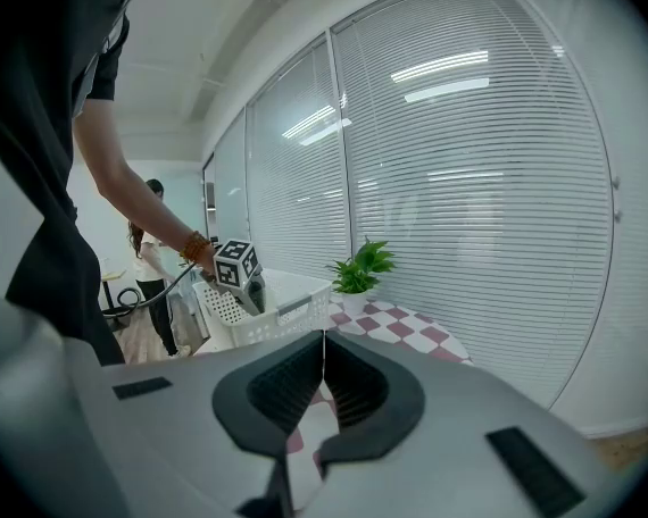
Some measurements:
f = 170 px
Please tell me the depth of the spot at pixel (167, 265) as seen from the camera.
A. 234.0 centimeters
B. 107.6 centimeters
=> A
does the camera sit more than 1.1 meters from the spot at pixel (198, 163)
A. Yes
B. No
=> A
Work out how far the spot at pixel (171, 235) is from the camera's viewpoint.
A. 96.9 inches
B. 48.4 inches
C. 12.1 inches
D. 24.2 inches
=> C
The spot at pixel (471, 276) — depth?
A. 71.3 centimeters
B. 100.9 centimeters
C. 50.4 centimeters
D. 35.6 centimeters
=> C
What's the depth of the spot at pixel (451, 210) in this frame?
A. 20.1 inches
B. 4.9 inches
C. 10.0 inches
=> A
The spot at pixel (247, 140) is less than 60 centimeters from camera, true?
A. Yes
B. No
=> B
